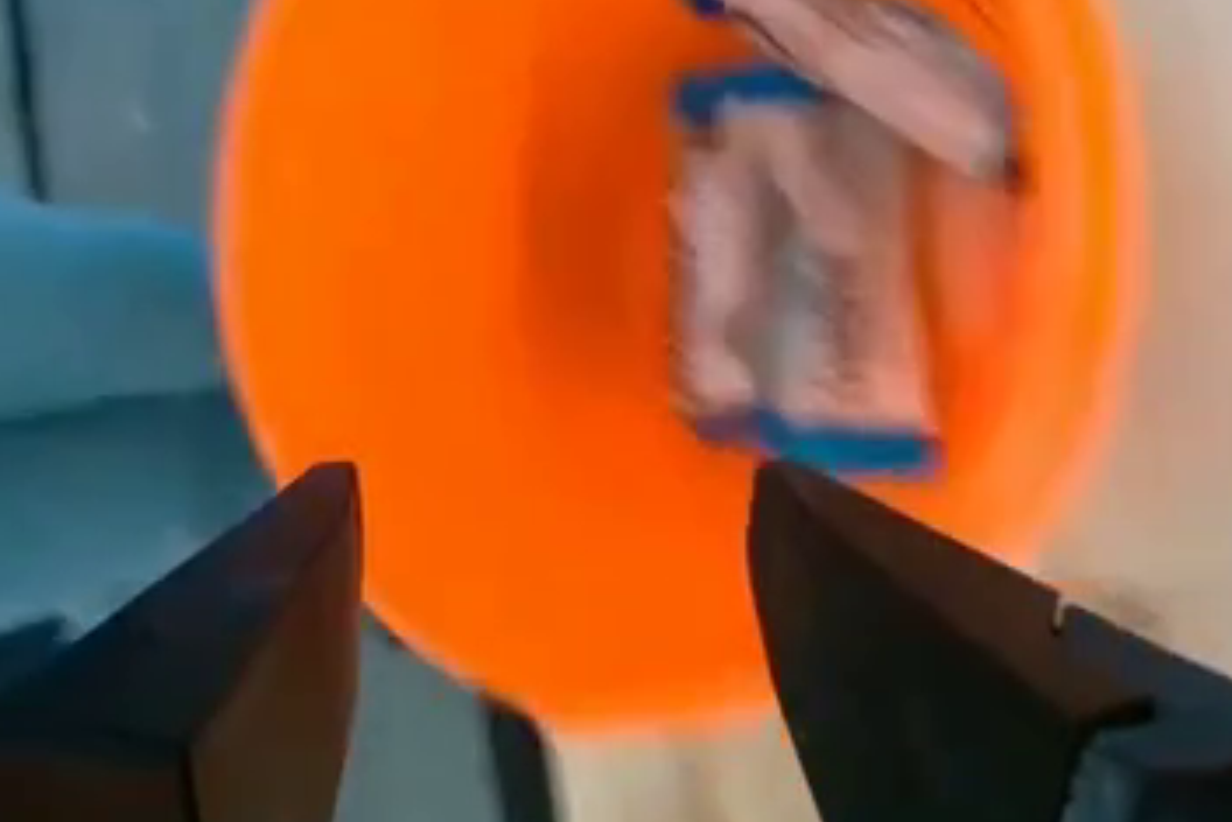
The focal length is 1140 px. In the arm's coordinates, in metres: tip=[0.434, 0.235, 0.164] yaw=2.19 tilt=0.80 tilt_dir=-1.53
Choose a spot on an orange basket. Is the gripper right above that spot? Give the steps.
Orange basket: at (481, 36)
Going straight down, the gripper lands at: (978, 447)
Gap right in the image ≈ -0.079 m
Gap up in the image ≈ 0.079 m
Image right, in the arm's axes = (cos(yaw), sin(yaw)) = (cos(2.19), sin(2.19)) = (-0.580, 0.814)
Image up, in the arm's axes = (-sin(yaw), cos(yaw)) = (-0.814, -0.580)
Move = gap right × image right + gap up × image up = -0.079 × (-0.580, 0.814) + 0.079 × (-0.814, -0.580) = (-0.018, -0.110) m
Target = tip + move = (0.434, 0.235) + (-0.018, -0.110) = (0.416, 0.125) m
Length of the move = √((-0.018)² + (-0.110)²) = 0.111 m
Lined up (within 0.02 m)? 0.111 ≥ 0.02, so no
